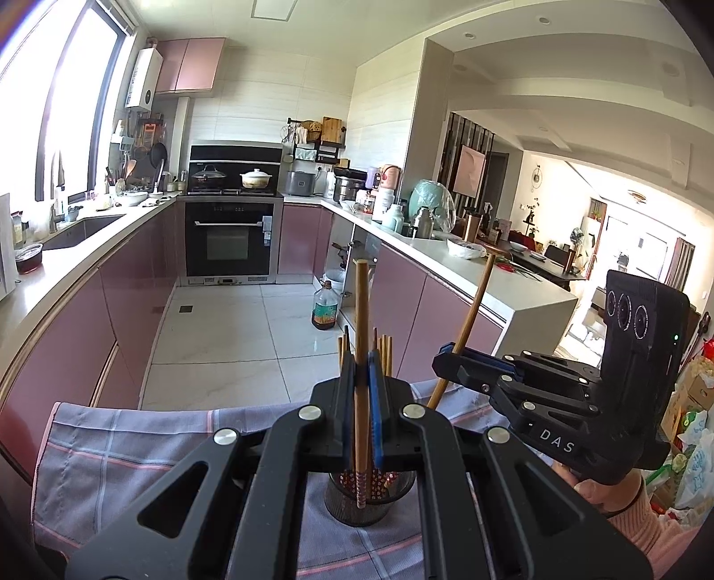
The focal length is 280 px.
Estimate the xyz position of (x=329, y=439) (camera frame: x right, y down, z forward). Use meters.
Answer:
(-0.009, 0.045, 0.073)

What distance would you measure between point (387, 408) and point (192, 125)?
288.7 centimetres

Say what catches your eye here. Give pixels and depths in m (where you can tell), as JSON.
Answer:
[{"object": "checked grey cloth", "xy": [133, 446]}, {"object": "oil bottle", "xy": [325, 307], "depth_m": 1.850}, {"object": "dark mesh holder", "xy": [352, 509]}]

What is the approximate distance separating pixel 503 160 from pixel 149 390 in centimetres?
512.8

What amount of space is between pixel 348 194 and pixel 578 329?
385.0cm

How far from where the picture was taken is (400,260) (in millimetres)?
1244

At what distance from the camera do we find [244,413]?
35.1 centimetres

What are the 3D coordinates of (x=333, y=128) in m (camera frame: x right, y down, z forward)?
(-0.265, -1.623, 2.443)

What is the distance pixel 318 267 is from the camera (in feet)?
7.967

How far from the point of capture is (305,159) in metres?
2.457

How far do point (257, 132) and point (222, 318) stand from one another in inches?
69.67

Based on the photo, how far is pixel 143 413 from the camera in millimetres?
284

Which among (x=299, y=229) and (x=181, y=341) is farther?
(x=299, y=229)

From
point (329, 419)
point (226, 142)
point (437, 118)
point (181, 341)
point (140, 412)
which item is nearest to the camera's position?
point (329, 419)

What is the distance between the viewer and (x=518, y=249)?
84.18 inches

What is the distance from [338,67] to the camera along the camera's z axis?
2.163m

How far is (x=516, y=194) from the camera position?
154.06 inches

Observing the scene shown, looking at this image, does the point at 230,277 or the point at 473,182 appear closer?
the point at 230,277
